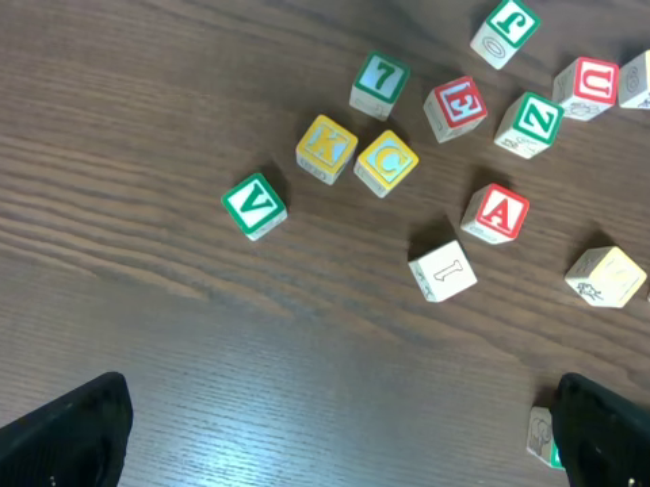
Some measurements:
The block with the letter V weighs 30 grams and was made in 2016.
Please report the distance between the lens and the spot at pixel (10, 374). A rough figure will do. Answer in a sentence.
The z-distance from the camera to the spot at pixel (10, 374) is 29 centimetres.
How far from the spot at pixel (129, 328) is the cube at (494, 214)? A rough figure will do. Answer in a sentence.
Between the cube at (494, 214) and the spot at pixel (129, 328), the distance is 25 centimetres.
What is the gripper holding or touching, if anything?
The gripper is open with nothing held between its fingers, though the right finger partly hides an item and may be touching it.
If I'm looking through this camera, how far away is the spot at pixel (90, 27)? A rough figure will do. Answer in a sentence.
The distance from the camera to the spot at pixel (90, 27) is 32 centimetres.
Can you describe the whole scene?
Several small alphabet blocks are scattered over a dark brown wood-grain surface, mostly towards the top and right. Their faces show letters, numbers or pictures, with green, red and yellow among the colours. Two black gripper fingers reach in from the lower corners, and light reflects off the surface near the bottom.
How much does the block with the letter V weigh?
30 grams
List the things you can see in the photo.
Alphabet blocks, a brown wood-grain surface and two black gripper fingers.
